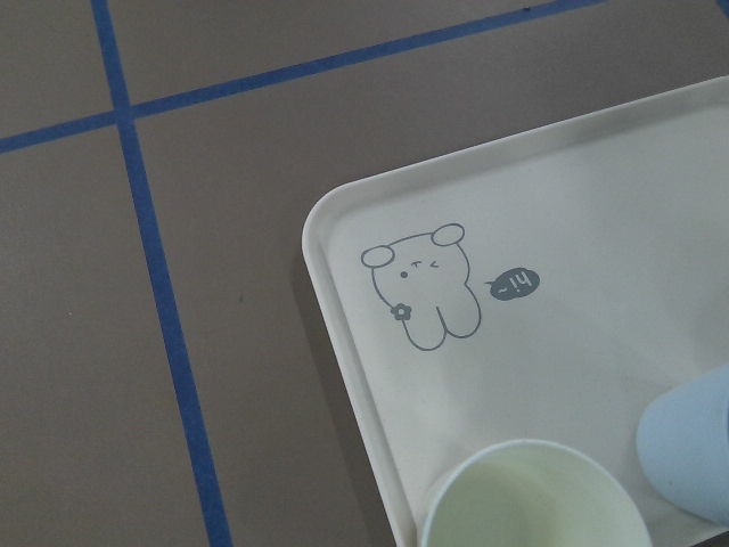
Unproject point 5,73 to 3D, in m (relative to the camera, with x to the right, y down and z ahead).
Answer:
(-0.221, -0.125, 0.323)

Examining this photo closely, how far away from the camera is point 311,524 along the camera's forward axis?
24.9cm

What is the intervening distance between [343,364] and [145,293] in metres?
0.11

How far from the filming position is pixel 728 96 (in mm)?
329

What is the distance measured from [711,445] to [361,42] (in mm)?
287

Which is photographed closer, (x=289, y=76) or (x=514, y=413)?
(x=514, y=413)

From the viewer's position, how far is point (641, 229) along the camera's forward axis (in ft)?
0.99

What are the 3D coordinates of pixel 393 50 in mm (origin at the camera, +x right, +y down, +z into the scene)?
(18, -144, 337)

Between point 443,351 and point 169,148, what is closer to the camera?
point 443,351

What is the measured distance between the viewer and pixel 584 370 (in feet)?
0.90

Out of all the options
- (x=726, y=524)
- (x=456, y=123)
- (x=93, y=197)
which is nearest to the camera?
(x=726, y=524)

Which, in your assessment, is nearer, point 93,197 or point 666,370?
point 666,370

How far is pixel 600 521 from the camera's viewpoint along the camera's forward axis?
0.22m

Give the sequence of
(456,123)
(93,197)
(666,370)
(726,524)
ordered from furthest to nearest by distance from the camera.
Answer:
(456,123), (93,197), (666,370), (726,524)

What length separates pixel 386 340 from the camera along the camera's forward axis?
27.6 cm

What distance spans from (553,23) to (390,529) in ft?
1.06

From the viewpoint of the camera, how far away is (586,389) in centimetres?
27.2

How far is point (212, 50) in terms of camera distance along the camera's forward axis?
1.092 feet

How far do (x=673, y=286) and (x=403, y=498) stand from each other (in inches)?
7.30

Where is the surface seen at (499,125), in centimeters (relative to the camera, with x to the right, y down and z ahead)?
(8.2, -9.2, 32.2)

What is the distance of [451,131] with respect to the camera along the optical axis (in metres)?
0.32

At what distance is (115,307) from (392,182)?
0.16 m

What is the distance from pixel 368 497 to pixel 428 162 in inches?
7.10
